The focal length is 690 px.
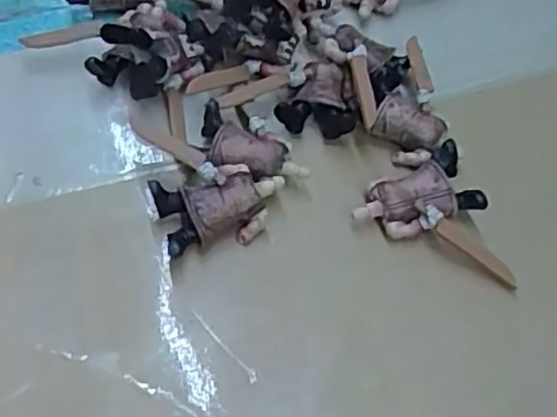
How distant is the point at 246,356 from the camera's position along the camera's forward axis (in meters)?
0.292

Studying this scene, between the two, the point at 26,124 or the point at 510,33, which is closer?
the point at 26,124

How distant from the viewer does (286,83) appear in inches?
14.07

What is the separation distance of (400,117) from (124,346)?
0.565 feet

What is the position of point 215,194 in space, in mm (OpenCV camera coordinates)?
(-28, -7, 310)

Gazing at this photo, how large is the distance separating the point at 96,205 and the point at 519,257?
199 mm

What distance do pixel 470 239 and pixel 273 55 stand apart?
0.138 metres

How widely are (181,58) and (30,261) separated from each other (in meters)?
0.125

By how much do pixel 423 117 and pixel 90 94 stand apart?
0.171m

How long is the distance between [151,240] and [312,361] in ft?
0.296

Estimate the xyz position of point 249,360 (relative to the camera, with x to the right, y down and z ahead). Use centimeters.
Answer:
(-1.2, 6.4, 29.1)

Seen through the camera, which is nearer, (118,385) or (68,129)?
(118,385)

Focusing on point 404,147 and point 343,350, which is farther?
point 404,147

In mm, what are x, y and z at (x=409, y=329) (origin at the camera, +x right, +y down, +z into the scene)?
(57, 53, 304)

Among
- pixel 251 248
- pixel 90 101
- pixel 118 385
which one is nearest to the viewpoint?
pixel 118 385

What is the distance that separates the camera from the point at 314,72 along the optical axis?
0.360m

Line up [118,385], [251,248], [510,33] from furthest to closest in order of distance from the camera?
[510,33] > [251,248] > [118,385]

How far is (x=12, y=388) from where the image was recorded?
275 mm

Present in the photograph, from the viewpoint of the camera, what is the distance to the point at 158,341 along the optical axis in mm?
290

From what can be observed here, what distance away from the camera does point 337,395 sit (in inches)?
11.23

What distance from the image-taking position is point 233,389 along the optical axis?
0.282m

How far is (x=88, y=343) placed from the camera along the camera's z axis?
0.942 ft

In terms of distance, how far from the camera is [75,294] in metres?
0.297
